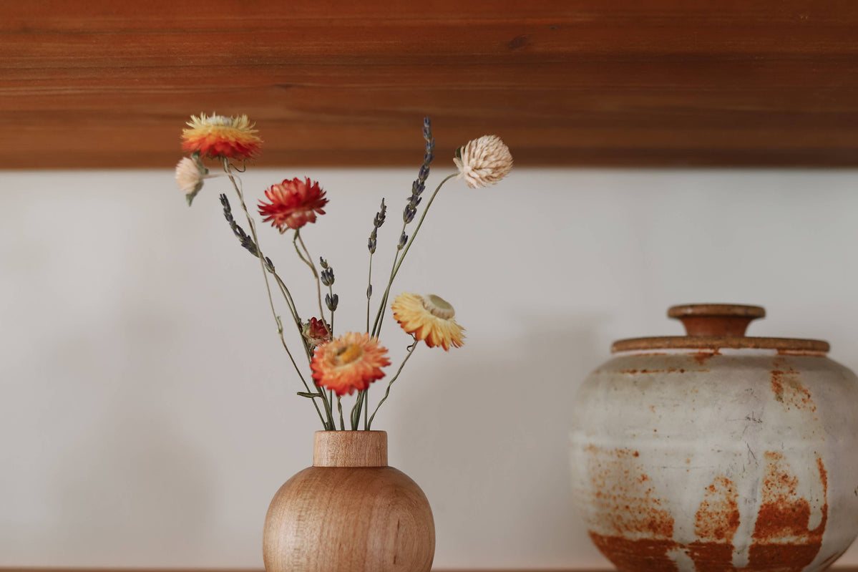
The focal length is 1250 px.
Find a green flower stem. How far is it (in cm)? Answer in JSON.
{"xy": [265, 275], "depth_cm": 73.1}
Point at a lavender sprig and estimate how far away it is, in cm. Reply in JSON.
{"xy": [421, 175], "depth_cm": 69.1}
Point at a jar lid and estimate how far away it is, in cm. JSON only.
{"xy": [718, 330], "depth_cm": 74.2}
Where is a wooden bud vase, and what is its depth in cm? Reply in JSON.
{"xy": [348, 535], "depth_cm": 63.9}
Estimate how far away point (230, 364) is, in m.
0.87
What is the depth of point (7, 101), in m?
0.77
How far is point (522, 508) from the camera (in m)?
0.86
